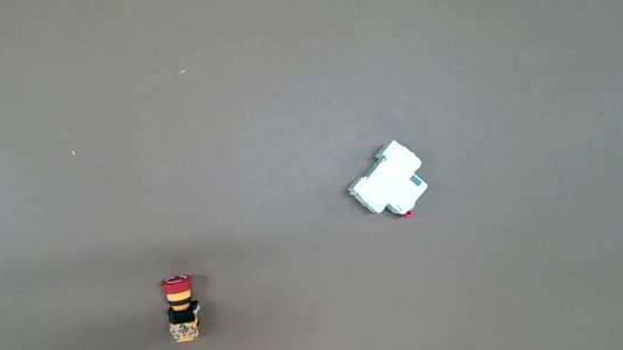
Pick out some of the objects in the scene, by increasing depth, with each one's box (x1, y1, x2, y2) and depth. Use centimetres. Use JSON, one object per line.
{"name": "white plastic part", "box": [349, 141, 428, 215], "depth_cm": 51.3}
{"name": "small red-topped figurine", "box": [162, 275, 201, 342], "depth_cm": 54.2}

